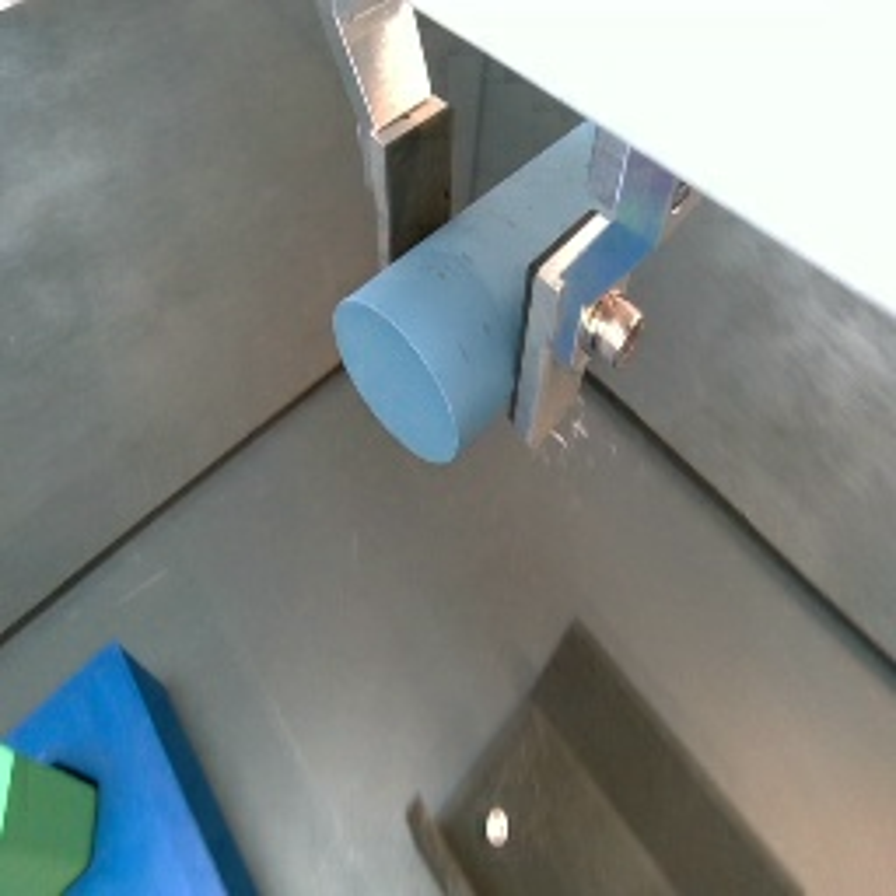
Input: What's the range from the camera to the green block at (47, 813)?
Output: Around 195 mm
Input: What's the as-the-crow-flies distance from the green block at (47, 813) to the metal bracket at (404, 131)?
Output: Around 213 mm
